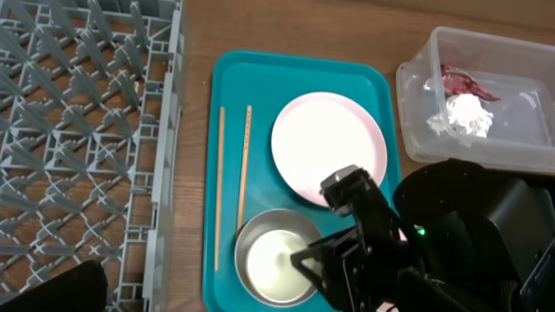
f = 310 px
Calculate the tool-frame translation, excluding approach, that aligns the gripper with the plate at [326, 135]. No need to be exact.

right: 12 centimeters / down: 9 centimeters

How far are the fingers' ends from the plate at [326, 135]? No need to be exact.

42 centimeters

